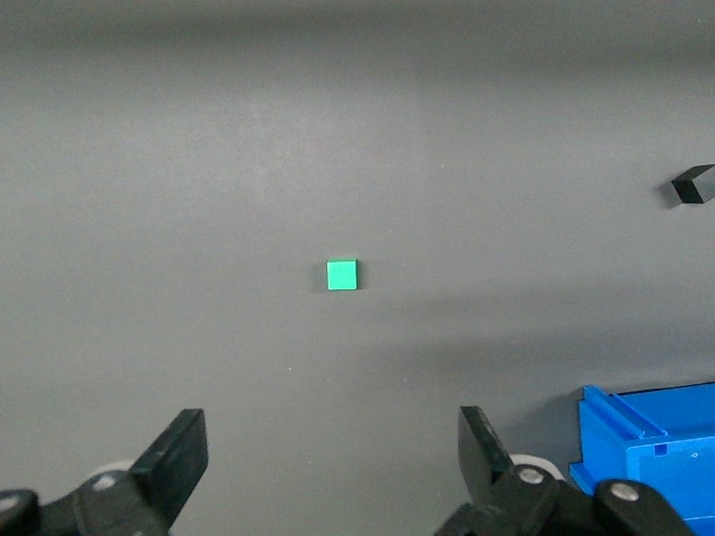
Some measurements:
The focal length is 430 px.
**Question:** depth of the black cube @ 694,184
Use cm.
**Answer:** It's roughly 53.2 cm from the lens.

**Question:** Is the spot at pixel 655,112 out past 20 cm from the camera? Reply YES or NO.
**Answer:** YES.

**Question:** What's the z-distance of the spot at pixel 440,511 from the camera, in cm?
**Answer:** It's 63.3 cm away.

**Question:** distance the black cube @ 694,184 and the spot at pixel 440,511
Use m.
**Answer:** Roughly 0.557 m.

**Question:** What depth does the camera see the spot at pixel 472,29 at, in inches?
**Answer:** That's 20.8 in.

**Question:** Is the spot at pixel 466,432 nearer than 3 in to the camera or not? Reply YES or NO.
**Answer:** NO.

